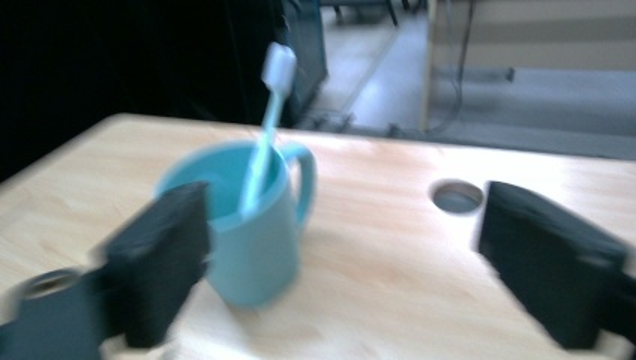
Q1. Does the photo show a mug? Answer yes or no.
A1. Yes.

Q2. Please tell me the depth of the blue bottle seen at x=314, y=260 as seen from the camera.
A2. I'd need a view that shows the blue bottle, and this one doesn't.

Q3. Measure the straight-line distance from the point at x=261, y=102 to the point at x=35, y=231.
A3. Approx. 116.9 centimetres.

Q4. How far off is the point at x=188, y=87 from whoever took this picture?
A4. Approx. 139.0 centimetres.

